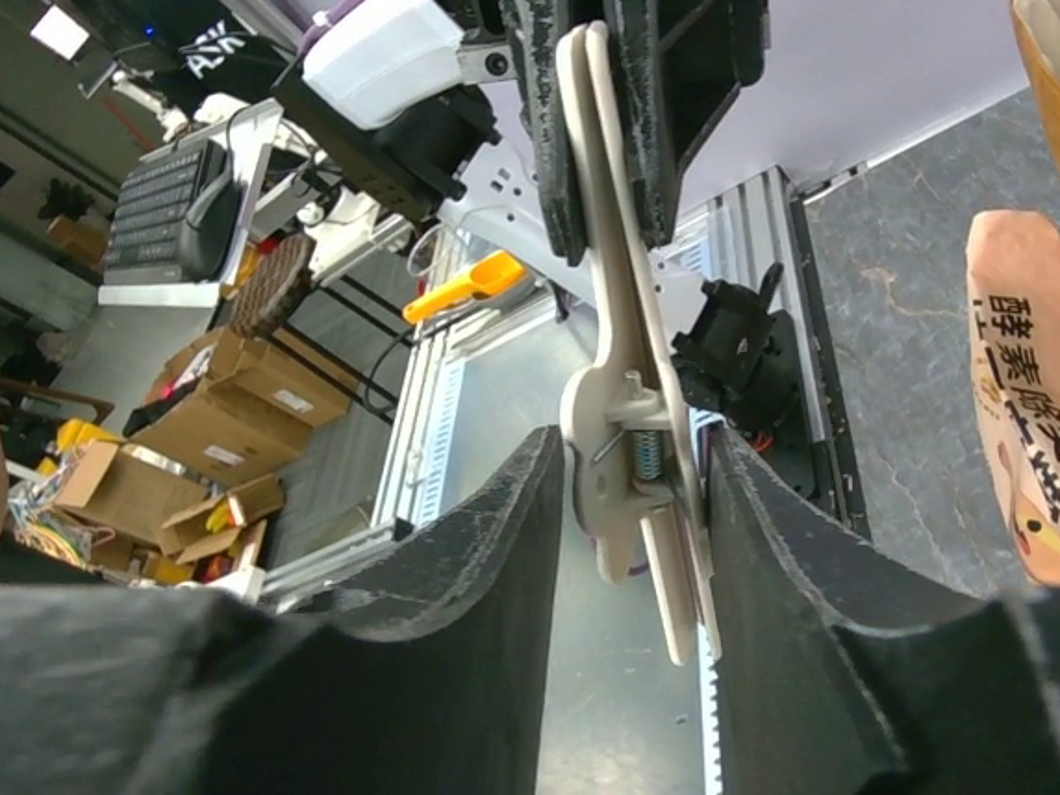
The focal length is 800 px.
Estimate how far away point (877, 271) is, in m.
0.72
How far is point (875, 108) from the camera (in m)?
0.83
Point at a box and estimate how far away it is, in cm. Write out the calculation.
Pixel: (119, 493)
Edge pixels: (72, 470), (169, 516)
Size in pixels = √((169 - 72)² + (516 - 470)²) = 107 px
Physical size ≈ 37.6 cm
Depth = focal length × physical size / size in pixels = 800 × 37.6 / 107 = 281.1 cm
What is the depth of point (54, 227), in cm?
460.5
